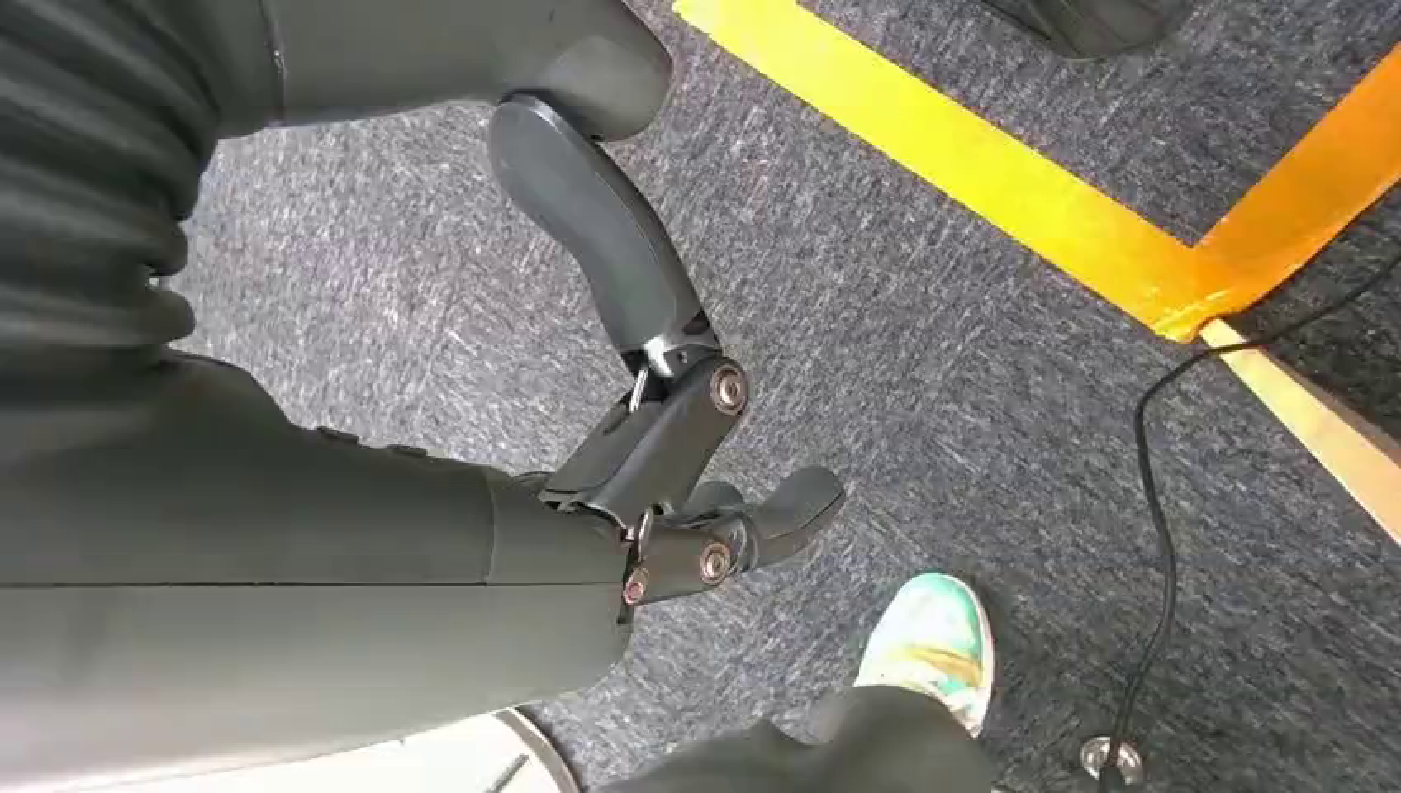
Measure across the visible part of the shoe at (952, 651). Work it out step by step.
True size ≈ 10.3 cm
Edge pixels: (880, 620), (993, 669)
Size in the image = √((993 - 880)² + (669 - 620)²) = 123 px
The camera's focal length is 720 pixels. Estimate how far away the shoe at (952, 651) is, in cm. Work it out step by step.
Distance from the camera = focal length · true size / size in the image = 720 · 10.3 / 123 = 60.3 cm
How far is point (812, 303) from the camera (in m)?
0.65
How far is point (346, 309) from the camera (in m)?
0.92
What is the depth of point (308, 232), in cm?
91.1
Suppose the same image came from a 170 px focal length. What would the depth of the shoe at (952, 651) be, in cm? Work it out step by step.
Distance from the camera = focal length · true size / size in the image = 170 · 10.3 / 123 = 14.2 cm
